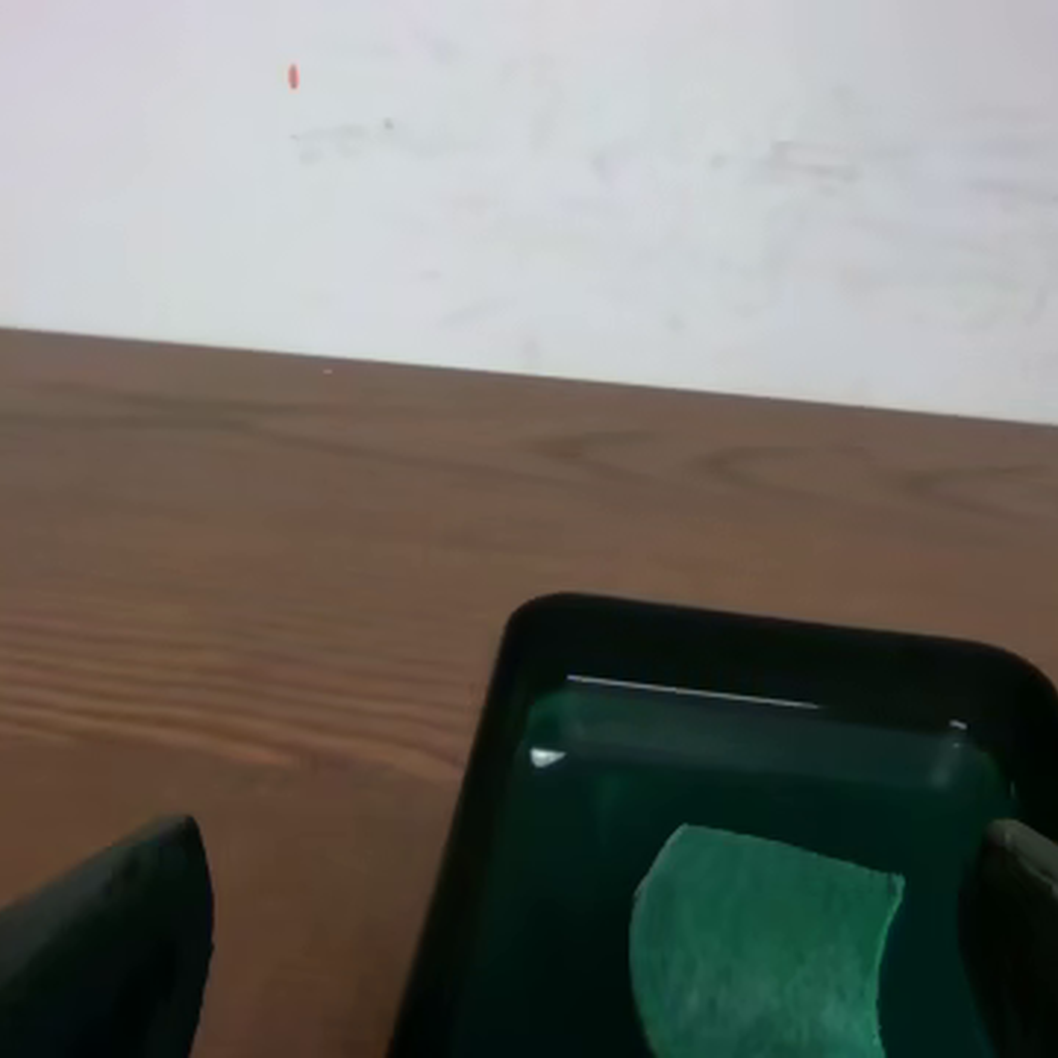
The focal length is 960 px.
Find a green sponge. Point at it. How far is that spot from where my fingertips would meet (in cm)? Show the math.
Where the fingertips would meet: pixel (579, 868), depth: about 9.5 cm
Green sponge: pixel (762, 915), depth: about 24.7 cm
Ahead = object depth - fingertip depth = 24.7 - 9.5 = 15.2 cm
Right of the fingertips: about 4.6 cm
Down from the fingertips: about 6.6 cm
Total distance = sqrt(ahead^2 + right^2 + down^2) = sqrt(15.2^2 + 4.6^2 + 6.6^2) = 17.2 cm
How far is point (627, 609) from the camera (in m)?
0.345
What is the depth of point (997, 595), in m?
0.445
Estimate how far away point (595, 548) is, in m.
0.453
